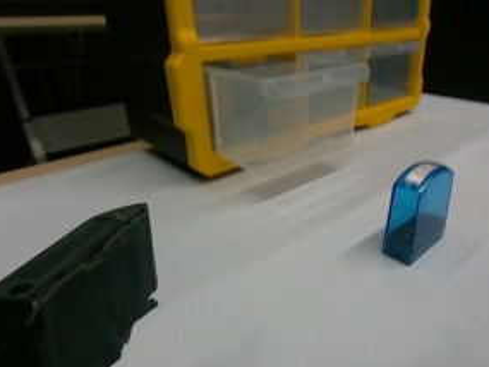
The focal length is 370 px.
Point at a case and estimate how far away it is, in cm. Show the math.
Pixel: (419, 210)
Edges: (408, 265), (426, 162)
Size in pixels = sqrt((426 - 408)^2 + (265 - 162)^2) = 105 px
Real size: about 6.7 cm
Depth = focal length * real size / size in pixels = 370 * 6.7 / 105 = 23.6 cm
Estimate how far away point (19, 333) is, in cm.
5.6
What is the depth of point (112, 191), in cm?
34.1
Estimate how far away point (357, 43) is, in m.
0.446
